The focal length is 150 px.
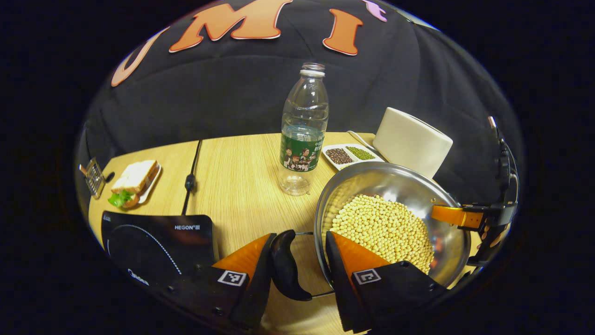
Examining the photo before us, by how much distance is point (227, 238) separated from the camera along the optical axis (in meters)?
0.18

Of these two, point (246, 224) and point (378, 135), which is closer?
point (246, 224)

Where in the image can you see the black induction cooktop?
[153, 246]

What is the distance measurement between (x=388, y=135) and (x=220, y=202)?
48.1 centimetres

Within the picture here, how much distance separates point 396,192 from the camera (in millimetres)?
233

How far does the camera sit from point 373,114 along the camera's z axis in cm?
57.9

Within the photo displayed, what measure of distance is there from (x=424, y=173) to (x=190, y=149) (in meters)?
0.65

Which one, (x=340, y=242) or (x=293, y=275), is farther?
(x=340, y=242)

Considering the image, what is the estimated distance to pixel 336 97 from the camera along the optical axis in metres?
0.48

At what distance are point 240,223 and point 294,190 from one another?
11.4 cm

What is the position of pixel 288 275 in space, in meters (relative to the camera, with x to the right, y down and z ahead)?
(-0.007, 0.095, 0.087)

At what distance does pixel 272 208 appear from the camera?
0.808 feet

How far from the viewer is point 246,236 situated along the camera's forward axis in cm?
19.3

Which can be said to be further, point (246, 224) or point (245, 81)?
point (245, 81)

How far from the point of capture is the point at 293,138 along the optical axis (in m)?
0.20

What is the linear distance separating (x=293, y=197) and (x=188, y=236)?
195 mm

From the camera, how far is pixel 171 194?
22.4cm

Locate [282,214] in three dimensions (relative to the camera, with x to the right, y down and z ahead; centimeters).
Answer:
(-2.6, 8.9, 23.8)
